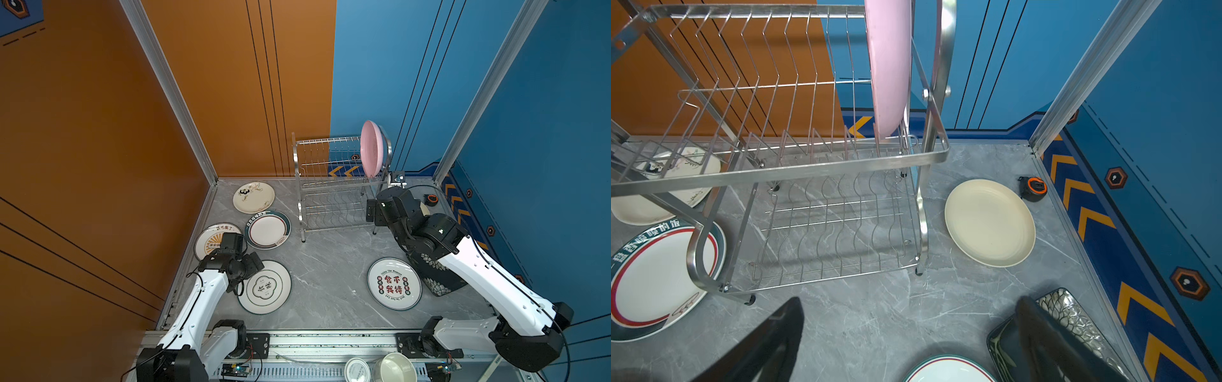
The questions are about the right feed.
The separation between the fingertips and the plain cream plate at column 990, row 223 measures 43.6 cm.
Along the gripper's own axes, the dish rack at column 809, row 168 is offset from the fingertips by 6.6 cm left, 3.1 cm up and 7.3 cm forward.
